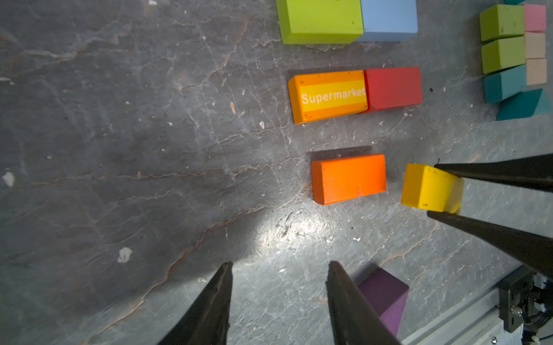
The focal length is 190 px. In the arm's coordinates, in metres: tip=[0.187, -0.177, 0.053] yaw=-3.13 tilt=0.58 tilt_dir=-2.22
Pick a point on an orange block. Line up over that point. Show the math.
Orange block: pixel (348, 178)
Spot straight below the gripper: (256, 242)
Gap right in the image ≈ 0.066 m
Gap up in the image ≈ 0.041 m
Image right, in the arm's axes = (cos(yaw), sin(yaw)) = (cos(-3.13), sin(-3.13)) = (-1.000, -0.012)
Image up, in the arm's axes = (-sin(yaw), cos(yaw)) = (0.012, -1.000)
Move = gap right · image right + gap up · image up = 0.066 · (-1.000, -0.012) + 0.041 · (0.012, -1.000) = (-0.066, -0.042) m
Target = tip + move = (0.187, -0.177) + (-0.066, -0.042) = (0.121, -0.219) m
Distance to move = √((-0.066)² + (-0.042)²) = 0.078 m
Lined up before moving (within 0.02 m)? 0.078 ≥ 0.02, so no
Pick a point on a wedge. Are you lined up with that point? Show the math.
Wedge: pixel (386, 295)
Spot straight below the gripper: (256, 242)
Gap right in the image ≈ 0.102 m
Gap up in the image ≈ -0.048 m
Image right, in the arm's axes = (cos(yaw), sin(yaw)) = (cos(-3.13), sin(-3.13)) = (-1.000, -0.012)
Image up, in the arm's axes = (-sin(yaw), cos(yaw)) = (0.012, -1.000)
Move = gap right · image right + gap up · image up = 0.102 · (-1.000, -0.012) + (-0.048) · (0.012, -1.000) = (-0.103, 0.047) m
Target = tip + move = (0.187, -0.177) + (-0.103, 0.047) = (0.084, -0.130) m
Distance to move = √((-0.103)² + 0.047²) = 0.113 m
Lined up (within 0.02 m)? 0.113 ≥ 0.02, so no
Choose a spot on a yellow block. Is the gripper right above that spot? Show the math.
Yellow block: pixel (428, 187)
Spot straight below the gripper: (256, 242)
Gap right in the image ≈ 0.116 m
Gap up in the image ≈ 0.037 m
Image right, in the arm's axes = (cos(yaw), sin(yaw)) = (cos(-3.13), sin(-3.13)) = (-1.000, -0.012)
Image up, in the arm's axes = (-sin(yaw), cos(yaw)) = (0.012, -1.000)
Move = gap right · image right + gap up · image up = 0.116 · (-1.000, -0.012) + 0.037 · (0.012, -1.000) = (-0.116, -0.038) m
Target = tip + move = (0.187, -0.177) + (-0.116, -0.038) = (0.071, -0.215) m
Distance to move = √((-0.116)² + (-0.038)²) = 0.122 m
Lined up (within 0.02 m)? 0.122 ≥ 0.02, so no
